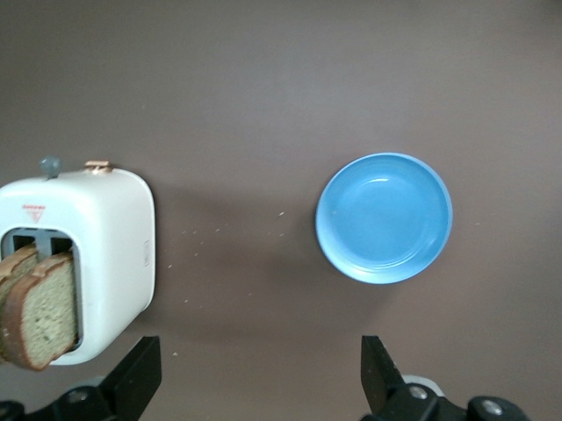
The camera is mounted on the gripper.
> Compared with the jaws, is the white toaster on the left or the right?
Left
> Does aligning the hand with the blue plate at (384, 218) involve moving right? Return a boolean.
True
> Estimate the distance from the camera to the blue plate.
52 cm
